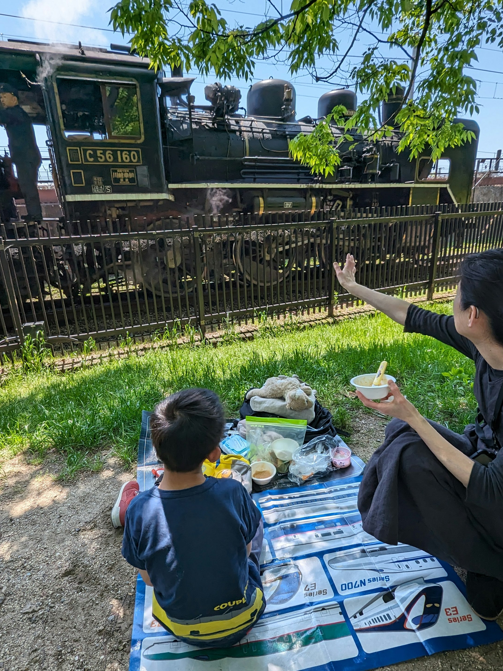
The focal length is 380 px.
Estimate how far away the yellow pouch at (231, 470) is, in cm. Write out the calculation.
Edges: (202, 464), (252, 483)
True span across the view ≈ 31.1 cm
Span in pixels = √((252 - 202)² + (483 - 464)²) = 53 px
Distance from the camera = focal length × true span / span in pixels = 380 × 31.1 / 53 = 223.0 cm
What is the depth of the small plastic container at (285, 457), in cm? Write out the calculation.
Edges: (282, 437), (282, 473)
True span across the view ≈ 22.4 cm
Span in pixels = 473 - 437 = 36 px
Distance from the camera = focal length × true span / span in pixels = 380 × 22.4 / 36 = 236.4 cm
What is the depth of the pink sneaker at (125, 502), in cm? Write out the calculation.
Edges: (135, 480), (114, 527)
True span across the view ≈ 28.7 cm
Span in pixels = √((135 - 114)² + (527 - 480)²) = 51 px
Distance from the camera = focal length × true span / span in pixels = 380 × 28.7 / 51 = 213.8 cm
